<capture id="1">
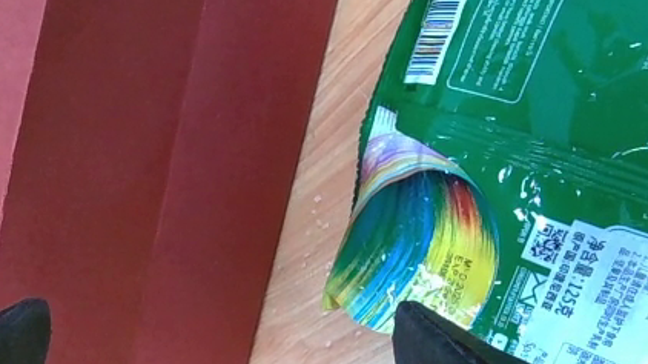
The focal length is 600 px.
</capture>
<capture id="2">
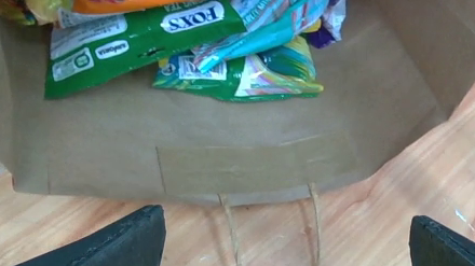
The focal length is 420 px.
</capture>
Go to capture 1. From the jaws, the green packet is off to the right as seen in the photo.
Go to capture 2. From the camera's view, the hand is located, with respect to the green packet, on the right.
